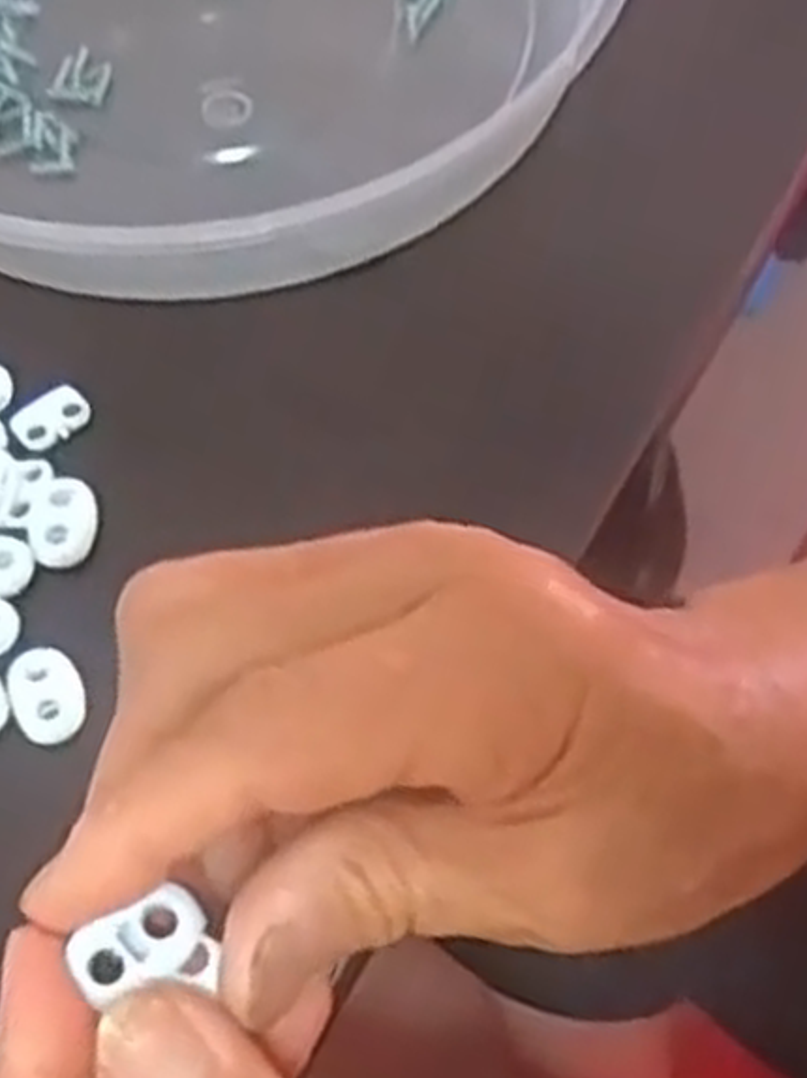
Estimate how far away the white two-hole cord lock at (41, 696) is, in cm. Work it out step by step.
Endpoints: (46, 647), (46, 746)
Physical size ~ 2.2 cm
Size in the image = 746 - 647 = 99 px
Focal length ~ 1500 px
Depth = focal length * physical size / size in the image = 1500 * 2.2 / 99 = 33.3 cm
